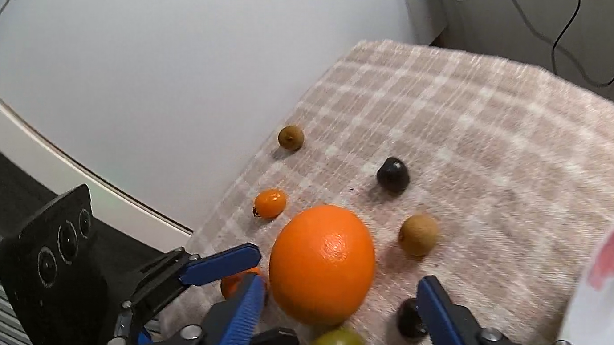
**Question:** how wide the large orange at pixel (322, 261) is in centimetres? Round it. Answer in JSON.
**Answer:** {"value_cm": 6}

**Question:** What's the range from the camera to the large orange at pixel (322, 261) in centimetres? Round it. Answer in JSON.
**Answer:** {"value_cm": 14}

